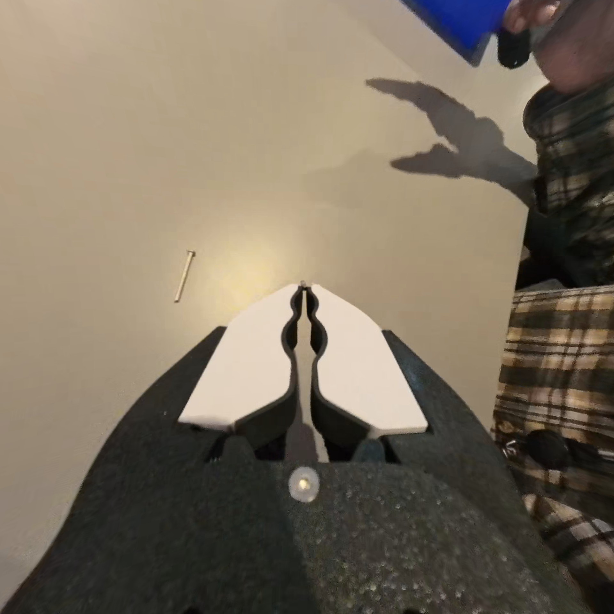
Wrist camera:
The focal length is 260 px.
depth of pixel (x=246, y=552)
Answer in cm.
About 4.1 centimeters
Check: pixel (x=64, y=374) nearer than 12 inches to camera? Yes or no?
Yes
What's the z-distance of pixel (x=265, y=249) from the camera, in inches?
About 7.7 inches
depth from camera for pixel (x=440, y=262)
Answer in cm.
About 25.5 centimeters
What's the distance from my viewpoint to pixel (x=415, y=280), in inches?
About 9.4 inches
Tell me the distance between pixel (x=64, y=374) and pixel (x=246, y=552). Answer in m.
About 0.159 meters
